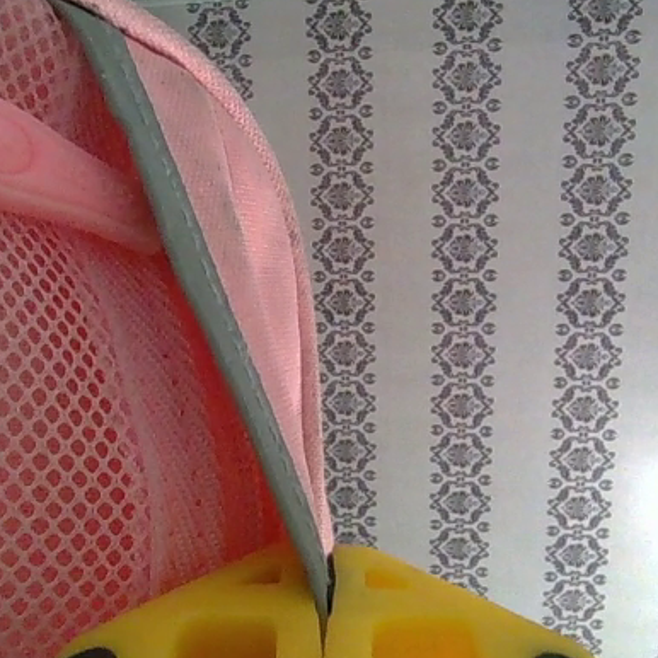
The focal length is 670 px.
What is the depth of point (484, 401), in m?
0.764
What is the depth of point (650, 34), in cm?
66.0
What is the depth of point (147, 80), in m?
0.083
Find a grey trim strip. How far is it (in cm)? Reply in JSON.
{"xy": [104, 46], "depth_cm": 8.1}
